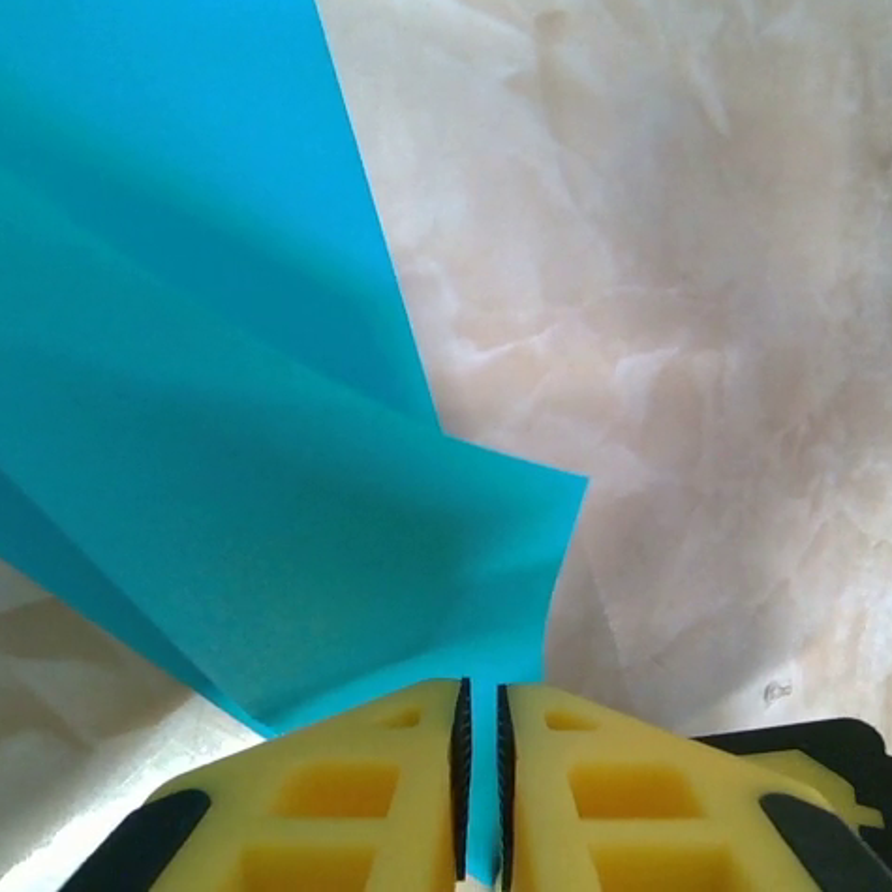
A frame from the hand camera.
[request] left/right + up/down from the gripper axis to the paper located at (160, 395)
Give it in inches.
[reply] 1.6 in left and 1.5 in up
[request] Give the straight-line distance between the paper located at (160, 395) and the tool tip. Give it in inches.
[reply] 2.3 in
